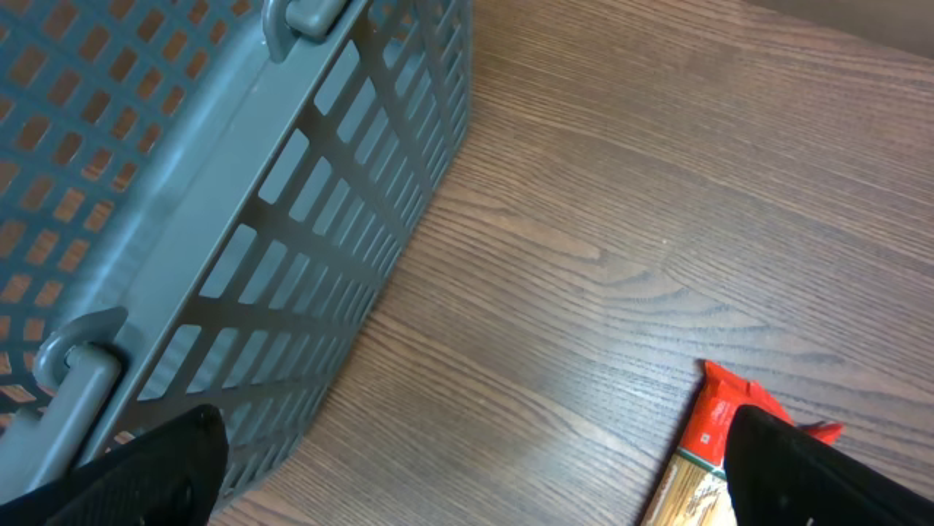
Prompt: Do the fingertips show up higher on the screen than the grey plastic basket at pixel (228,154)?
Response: no

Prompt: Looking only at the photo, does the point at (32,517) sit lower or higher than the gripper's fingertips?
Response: lower

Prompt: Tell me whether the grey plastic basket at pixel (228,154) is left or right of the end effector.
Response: left

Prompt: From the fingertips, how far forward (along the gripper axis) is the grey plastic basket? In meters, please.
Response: 0.059

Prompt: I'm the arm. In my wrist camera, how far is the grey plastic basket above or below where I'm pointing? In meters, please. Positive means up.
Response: 0.042

